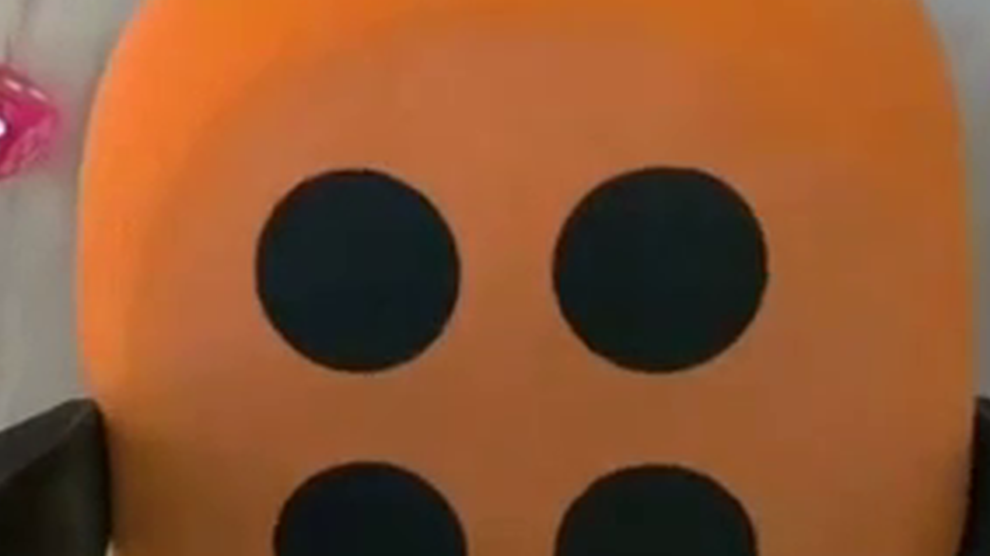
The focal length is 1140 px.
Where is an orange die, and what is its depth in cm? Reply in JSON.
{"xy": [526, 288], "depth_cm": 9.6}
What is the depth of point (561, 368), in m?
0.097
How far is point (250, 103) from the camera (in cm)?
9.6
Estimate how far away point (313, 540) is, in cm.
10.0
